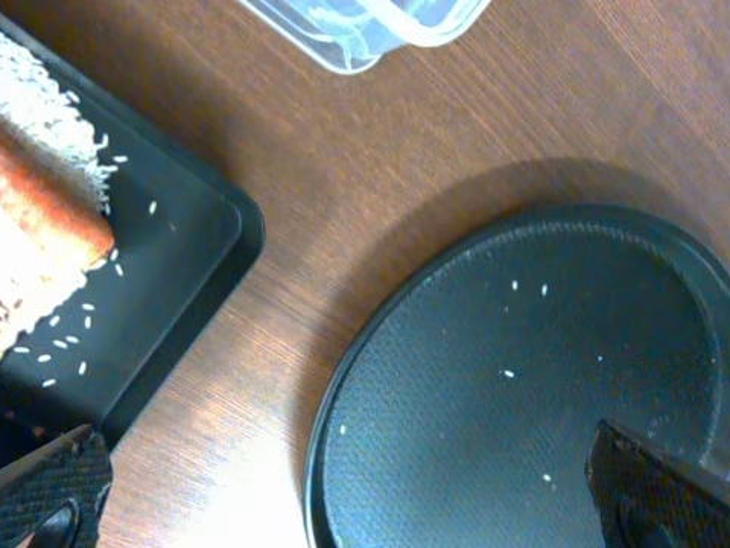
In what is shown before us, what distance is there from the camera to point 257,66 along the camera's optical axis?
0.871 ft

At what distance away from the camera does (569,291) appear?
0.347 meters

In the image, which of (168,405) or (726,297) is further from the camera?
(726,297)

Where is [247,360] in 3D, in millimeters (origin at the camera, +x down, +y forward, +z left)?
(52, 298, 72)

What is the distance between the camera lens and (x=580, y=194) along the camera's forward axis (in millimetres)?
338

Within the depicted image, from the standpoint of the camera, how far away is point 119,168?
25.4 cm

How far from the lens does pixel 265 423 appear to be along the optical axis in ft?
1.019

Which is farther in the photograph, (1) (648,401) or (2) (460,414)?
(1) (648,401)

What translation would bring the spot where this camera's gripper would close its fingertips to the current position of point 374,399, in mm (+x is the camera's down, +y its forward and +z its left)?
(48, 230, -10)

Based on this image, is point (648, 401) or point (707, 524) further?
point (648, 401)

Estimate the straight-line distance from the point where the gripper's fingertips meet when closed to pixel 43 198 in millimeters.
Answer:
203

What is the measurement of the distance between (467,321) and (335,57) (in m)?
0.183

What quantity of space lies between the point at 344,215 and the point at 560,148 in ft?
0.497

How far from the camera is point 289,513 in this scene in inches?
12.96

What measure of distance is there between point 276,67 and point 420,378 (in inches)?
8.28

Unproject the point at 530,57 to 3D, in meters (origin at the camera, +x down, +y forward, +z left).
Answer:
(-0.134, 0.308, -0.102)

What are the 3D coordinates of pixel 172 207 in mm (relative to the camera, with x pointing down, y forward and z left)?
(-36, 266, 105)

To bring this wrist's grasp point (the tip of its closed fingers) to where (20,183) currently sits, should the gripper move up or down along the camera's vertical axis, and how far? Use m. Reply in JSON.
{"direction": "up", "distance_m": 0.075}

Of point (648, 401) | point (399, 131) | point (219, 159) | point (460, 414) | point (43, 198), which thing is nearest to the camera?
point (43, 198)

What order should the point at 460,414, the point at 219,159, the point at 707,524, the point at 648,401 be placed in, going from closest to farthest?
the point at 707,524
the point at 219,159
the point at 460,414
the point at 648,401

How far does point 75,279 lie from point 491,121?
10.13 inches

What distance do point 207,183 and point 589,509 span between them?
379 mm

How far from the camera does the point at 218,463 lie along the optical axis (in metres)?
0.307

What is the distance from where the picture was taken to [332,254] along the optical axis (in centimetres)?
29.9

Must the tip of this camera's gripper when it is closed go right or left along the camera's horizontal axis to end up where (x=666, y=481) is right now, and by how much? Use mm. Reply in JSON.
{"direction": "right", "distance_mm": 48}

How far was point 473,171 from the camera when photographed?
0.313 metres

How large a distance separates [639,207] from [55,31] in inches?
14.68
